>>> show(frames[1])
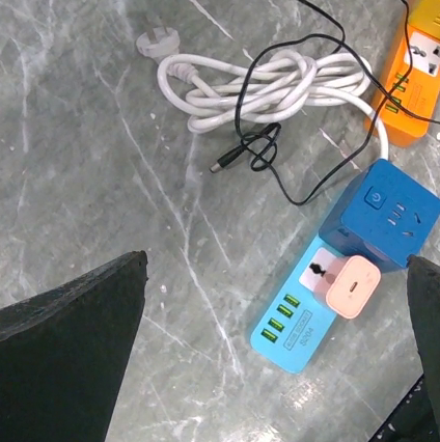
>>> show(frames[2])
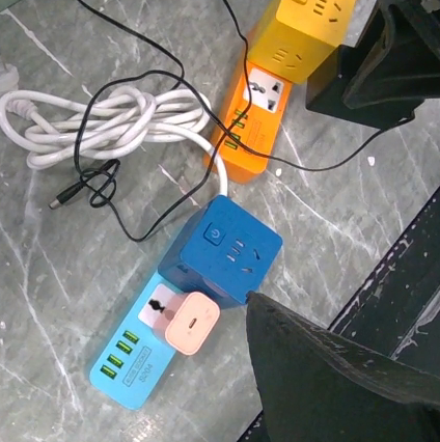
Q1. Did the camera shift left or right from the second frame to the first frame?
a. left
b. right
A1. a. left

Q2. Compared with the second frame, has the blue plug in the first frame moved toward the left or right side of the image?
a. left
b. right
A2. b. right

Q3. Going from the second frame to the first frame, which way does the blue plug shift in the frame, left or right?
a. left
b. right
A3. b. right

